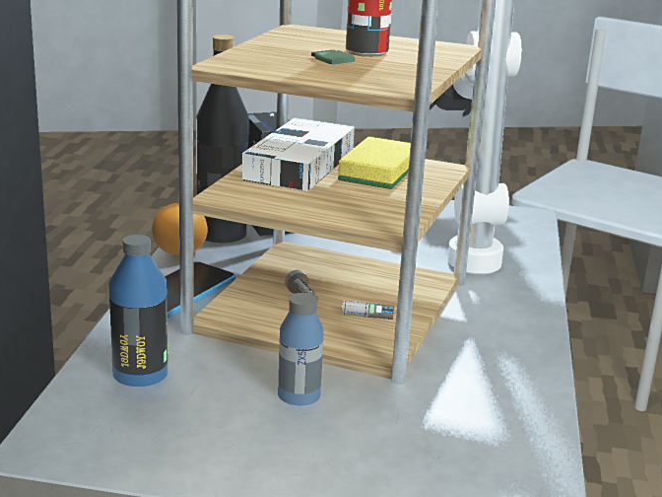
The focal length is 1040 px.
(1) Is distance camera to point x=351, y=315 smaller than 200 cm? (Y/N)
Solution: Y
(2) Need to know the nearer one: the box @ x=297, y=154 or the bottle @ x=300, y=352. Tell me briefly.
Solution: The bottle.
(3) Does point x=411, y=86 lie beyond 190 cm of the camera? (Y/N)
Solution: N
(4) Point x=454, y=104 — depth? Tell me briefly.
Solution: It's about 158 cm away.
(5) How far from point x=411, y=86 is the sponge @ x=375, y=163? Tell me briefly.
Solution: 19 cm or so.
